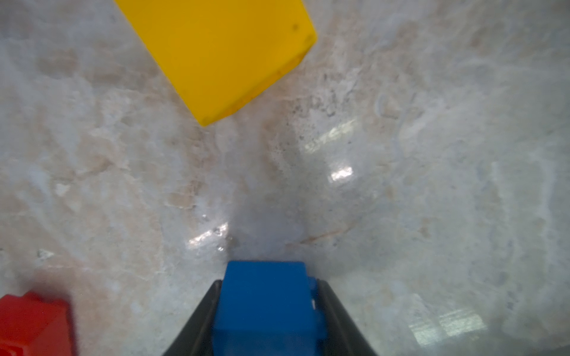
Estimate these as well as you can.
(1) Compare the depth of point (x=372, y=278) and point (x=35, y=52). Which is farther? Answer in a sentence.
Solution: Point (x=372, y=278) is the more distant one.
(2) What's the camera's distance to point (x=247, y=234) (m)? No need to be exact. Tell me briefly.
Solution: Close to 0.10 m.
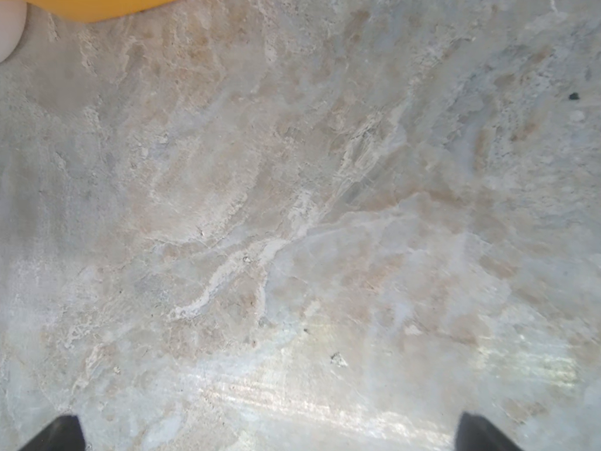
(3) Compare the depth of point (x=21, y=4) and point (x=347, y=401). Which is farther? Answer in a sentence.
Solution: Point (x=21, y=4) is the more distant one.
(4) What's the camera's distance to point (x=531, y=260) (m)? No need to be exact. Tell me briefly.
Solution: Close to 0.20 m.
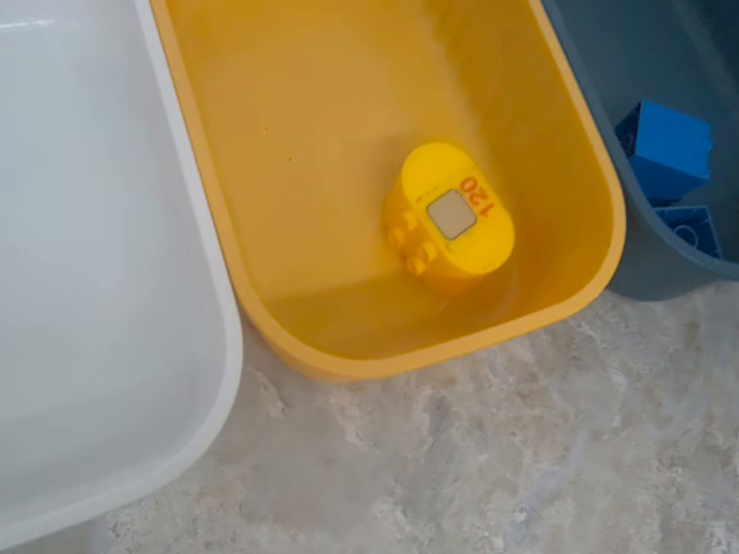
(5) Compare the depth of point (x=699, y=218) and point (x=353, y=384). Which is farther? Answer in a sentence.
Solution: Point (x=699, y=218) is the more distant one.
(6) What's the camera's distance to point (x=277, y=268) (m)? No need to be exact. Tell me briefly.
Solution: Close to 0.27 m.
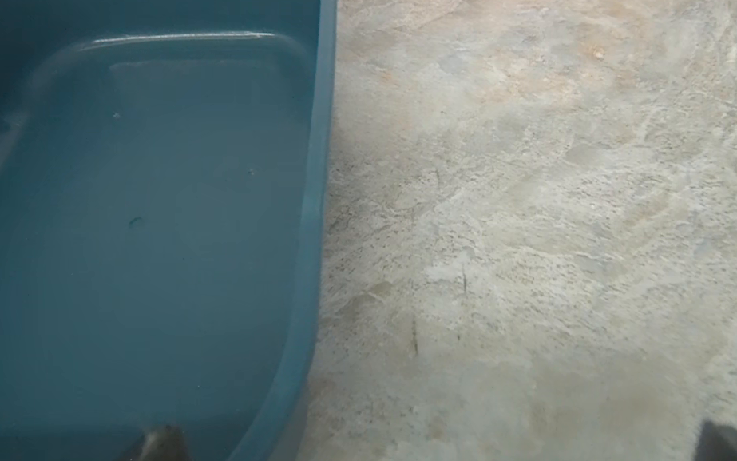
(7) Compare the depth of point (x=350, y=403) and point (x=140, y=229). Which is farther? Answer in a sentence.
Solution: Point (x=140, y=229) is the more distant one.
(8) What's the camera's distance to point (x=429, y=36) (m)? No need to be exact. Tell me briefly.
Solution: Close to 0.28 m.
